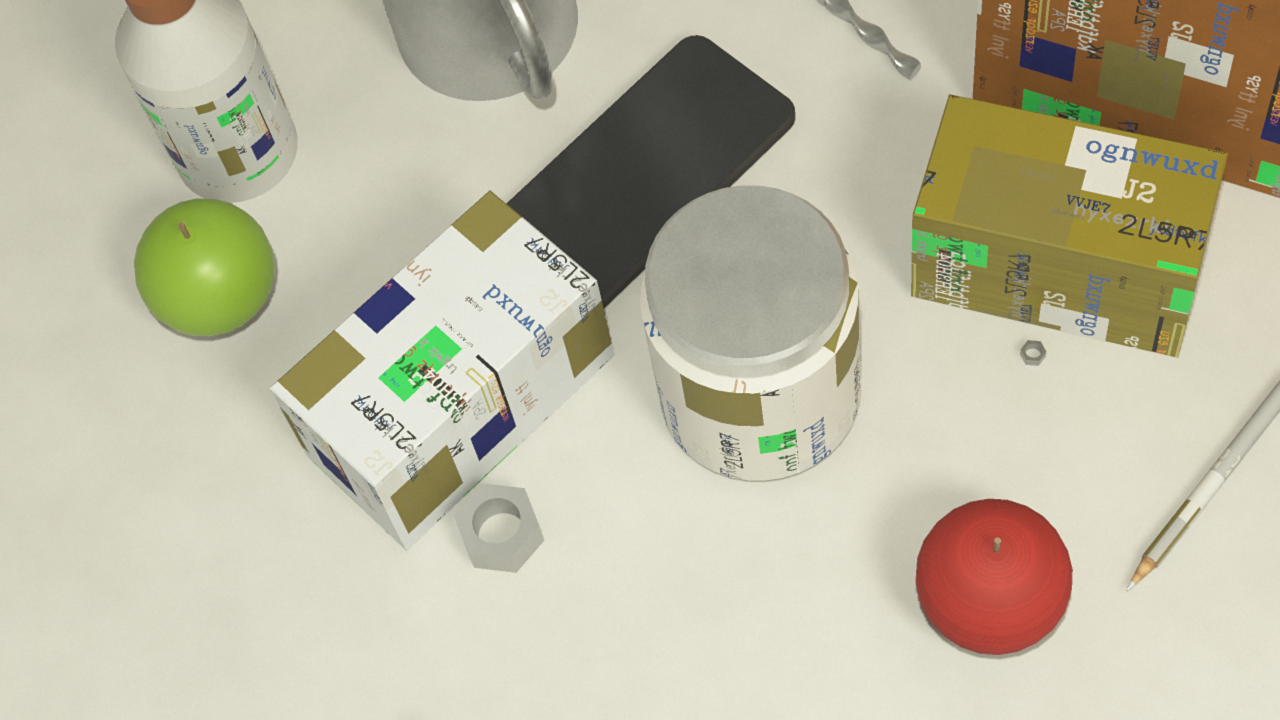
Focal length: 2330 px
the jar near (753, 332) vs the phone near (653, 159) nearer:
The jar
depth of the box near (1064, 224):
95.1 centimeters
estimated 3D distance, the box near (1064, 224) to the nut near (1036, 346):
7.4 centimeters
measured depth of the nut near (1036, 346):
100.7 centimeters
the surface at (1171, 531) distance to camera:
95.8 centimeters
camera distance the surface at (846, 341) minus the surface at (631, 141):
-14.6 centimeters
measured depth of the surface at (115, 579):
100.3 centimeters
